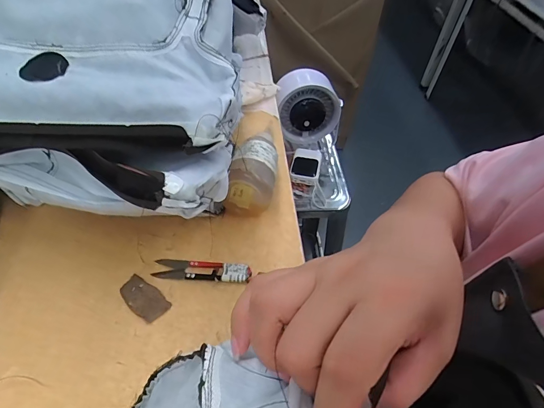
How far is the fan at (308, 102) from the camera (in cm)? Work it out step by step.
Edge pixels: (306, 68), (306, 145)
Actual size ≈ 17.8 cm
Size in the image = 145 - 68 = 77 px
Focal length ≈ 350 px
Distance = focal length * actual size / size in the image = 350 * 17.8 / 77 = 80.9 cm
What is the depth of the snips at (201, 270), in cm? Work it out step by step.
Edge pixels: (152, 273), (249, 279)
Actual size ≈ 10.4 cm
Size in the image = sqrt((249 - 152)^2 + (279 - 273)^2) = 97 px
Distance = focal length * actual size / size in the image = 350 * 10.4 / 97 = 37.5 cm
